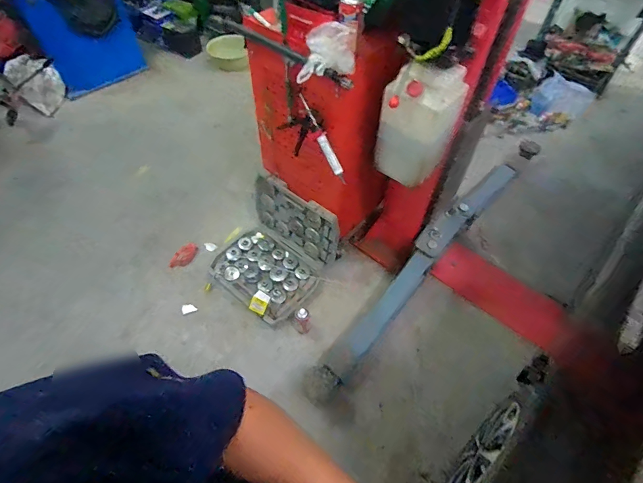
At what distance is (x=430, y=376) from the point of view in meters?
1.55

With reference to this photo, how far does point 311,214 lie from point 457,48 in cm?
87.8

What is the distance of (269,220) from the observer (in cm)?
184.7

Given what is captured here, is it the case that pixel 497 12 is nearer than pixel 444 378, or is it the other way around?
pixel 497 12

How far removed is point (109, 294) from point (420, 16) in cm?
185.6

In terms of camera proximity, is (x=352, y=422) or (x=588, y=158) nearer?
(x=352, y=422)

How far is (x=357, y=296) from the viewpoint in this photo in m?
1.76

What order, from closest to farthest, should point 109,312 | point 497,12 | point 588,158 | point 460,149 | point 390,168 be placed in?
point 497,12 → point 390,168 → point 460,149 → point 109,312 → point 588,158

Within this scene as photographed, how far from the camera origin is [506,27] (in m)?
1.09

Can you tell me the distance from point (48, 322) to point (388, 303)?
5.706ft

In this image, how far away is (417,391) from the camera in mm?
1536

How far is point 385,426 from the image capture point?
4.867 ft

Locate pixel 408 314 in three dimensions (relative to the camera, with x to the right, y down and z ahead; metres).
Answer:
(0.392, 0.330, 1.660)

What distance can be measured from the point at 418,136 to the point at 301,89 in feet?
1.33

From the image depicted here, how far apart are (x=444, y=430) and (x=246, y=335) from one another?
894 mm

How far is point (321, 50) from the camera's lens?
1.00 metres

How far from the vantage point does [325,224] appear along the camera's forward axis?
5.293 feet

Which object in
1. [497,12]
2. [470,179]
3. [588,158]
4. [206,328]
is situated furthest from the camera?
[470,179]

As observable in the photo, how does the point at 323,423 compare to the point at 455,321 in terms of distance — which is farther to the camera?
the point at 455,321

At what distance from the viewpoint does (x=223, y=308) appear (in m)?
1.70

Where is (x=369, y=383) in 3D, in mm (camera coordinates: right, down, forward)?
(204, 600, 1561)

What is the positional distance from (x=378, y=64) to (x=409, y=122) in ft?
0.97

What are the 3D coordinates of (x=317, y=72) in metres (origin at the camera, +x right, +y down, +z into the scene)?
(-0.010, -0.454, 0.989)
